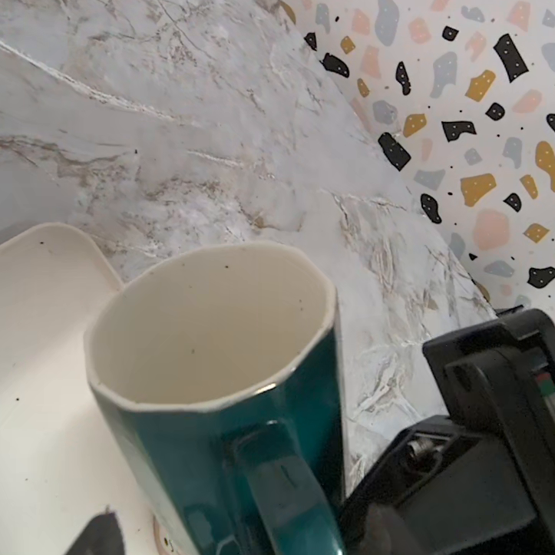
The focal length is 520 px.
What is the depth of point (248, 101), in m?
0.60
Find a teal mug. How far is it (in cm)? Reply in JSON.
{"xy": [235, 480], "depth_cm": 14.4}
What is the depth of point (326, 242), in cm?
58.7
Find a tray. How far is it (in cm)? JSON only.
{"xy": [14, 467], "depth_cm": 33.4}
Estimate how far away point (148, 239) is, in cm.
45.5
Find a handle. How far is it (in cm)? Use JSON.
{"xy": [291, 500], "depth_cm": 12.7}
